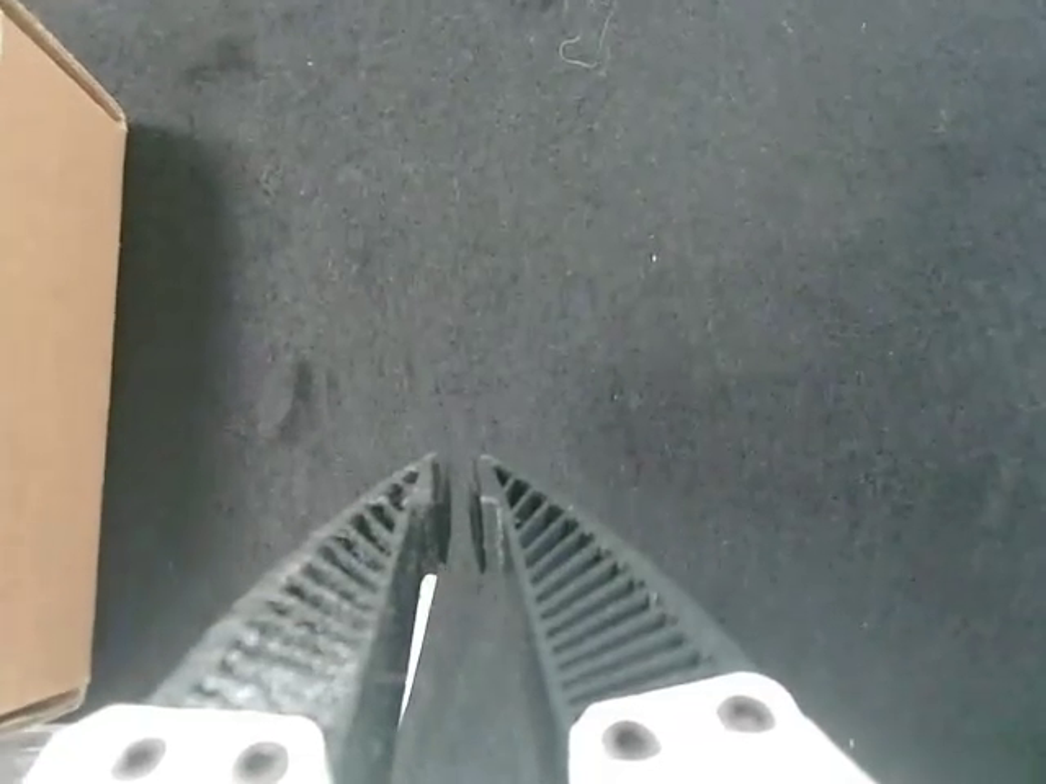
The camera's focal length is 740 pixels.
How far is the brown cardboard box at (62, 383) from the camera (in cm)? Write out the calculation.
Actual size ≈ 15.2 cm
Edges: (62, 48), (62, 711)
Apparent size = 711 − 48 = 663 px
Distance from the camera = focal length × actual size ÷ apparent size = 740 × 15.2 ÷ 663 = 17.0 cm
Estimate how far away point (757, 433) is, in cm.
17.8
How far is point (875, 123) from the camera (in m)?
0.190
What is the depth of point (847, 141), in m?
0.190
